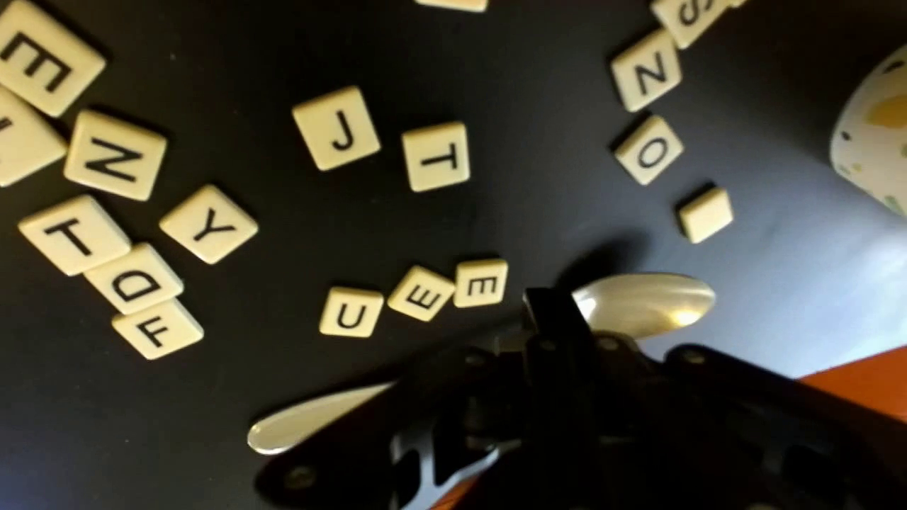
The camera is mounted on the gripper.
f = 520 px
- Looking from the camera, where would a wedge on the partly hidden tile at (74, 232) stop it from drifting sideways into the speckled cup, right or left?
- Right
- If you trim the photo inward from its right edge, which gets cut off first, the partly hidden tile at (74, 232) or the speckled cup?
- The speckled cup
